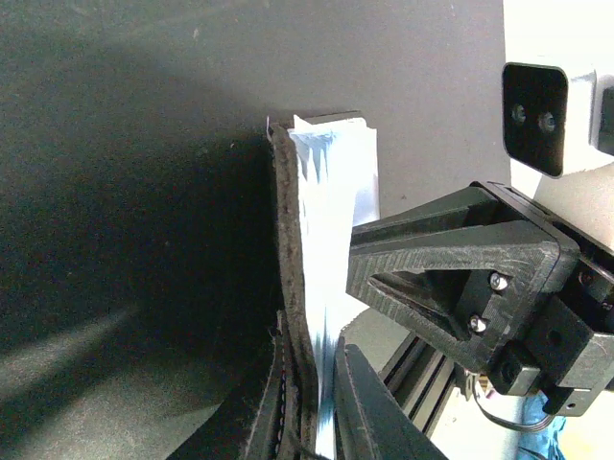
How far does the camera sit from the spot at 96,27?
9.5 centimetres.
At what distance from the camera does the spot at 207,408 appear?
12.5 centimetres.
What depth would a depth sensor at the camera report for the spot at 200,46?
12.0 centimetres.
The spot at 47,264 vs the spot at 544,287, which is nearer the lens?
The spot at 47,264.
Length of the straight line joining the spot at 544,287 and the spot at 96,27?
16.5 centimetres.
